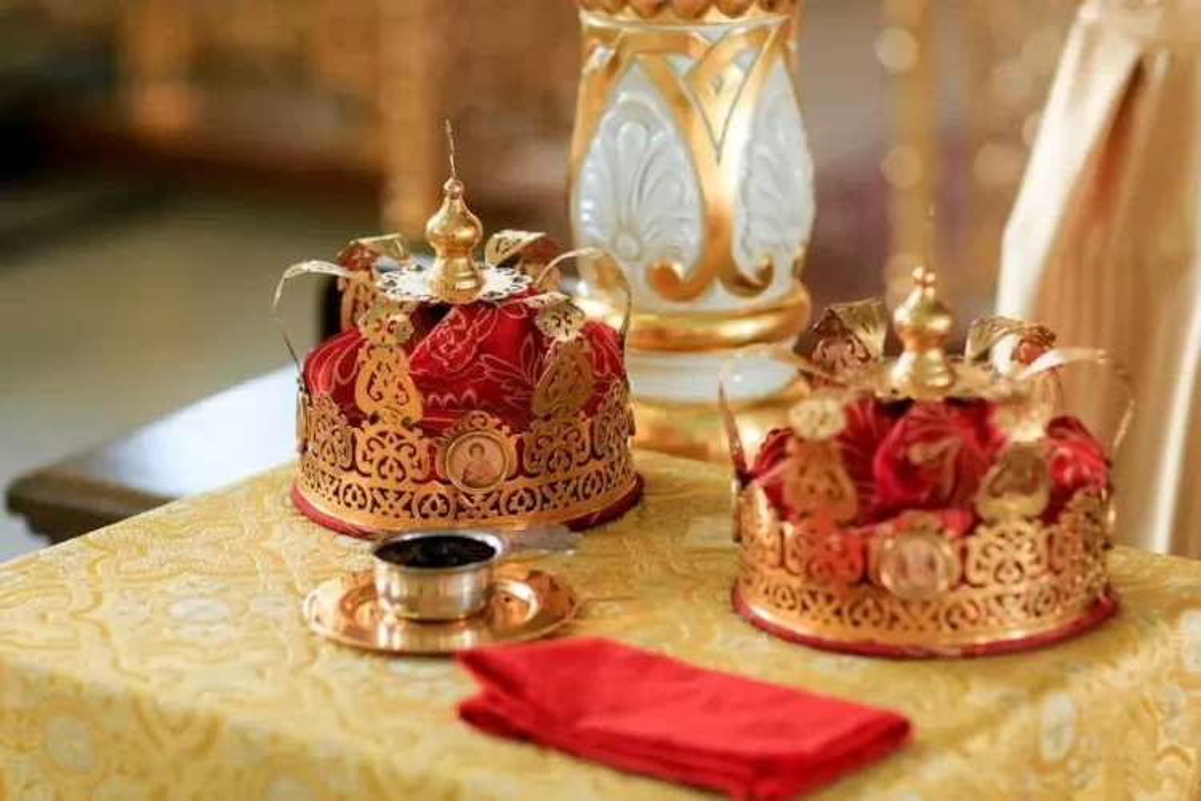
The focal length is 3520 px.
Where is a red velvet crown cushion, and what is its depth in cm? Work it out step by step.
Position in the image: (934, 458)
Edges: (755, 462), (1104, 458)
Apparent span = √((1104 - 755)² + (462 - 458)²) = 349 px
Real span ≈ 18.1 cm
Depth = focal length · real span / apparent span = 3520 · 18.1 / 349 = 182.6 cm
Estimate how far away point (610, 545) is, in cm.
200.4
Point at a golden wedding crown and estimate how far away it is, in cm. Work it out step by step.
Position in the image: (923, 542)
Edges: (737, 523), (1108, 462)
Apparent span = √((1108 - 737)² + (523 - 462)²) = 376 px
Real span ≈ 19.6 cm
Depth = focal length · real span / apparent span = 3520 · 19.6 / 376 = 183.5 cm
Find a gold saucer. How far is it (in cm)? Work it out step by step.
Position in the image: (494, 625)
Edges: (305, 619), (574, 609)
Apparent span = √((574 - 305)² + (619 - 609)²) = 269 px
Real span ≈ 14.4 cm
Depth = focal length · real span / apparent span = 3520 · 14.4 / 269 = 188.4 cm
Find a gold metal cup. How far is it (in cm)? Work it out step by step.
Position in the image: (436, 580)
Edges: (375, 587), (494, 571)
Apparent span = √((494 - 375)² + (587 - 571)²) = 120 px
Real span ≈ 6.3 cm
Depth = focal length · real span / apparent span = 3520 · 6.3 / 120 = 184.8 cm
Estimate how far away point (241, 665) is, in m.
1.825
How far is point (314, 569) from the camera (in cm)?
196.2
